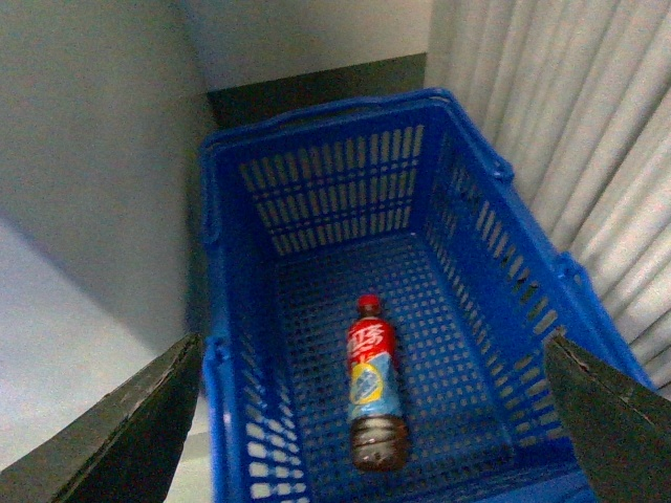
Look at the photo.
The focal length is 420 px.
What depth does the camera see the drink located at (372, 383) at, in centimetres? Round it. ~52 cm
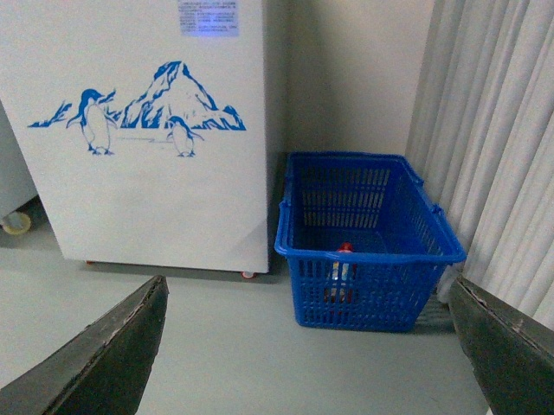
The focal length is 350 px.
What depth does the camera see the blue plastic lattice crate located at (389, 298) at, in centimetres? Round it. ~70 cm
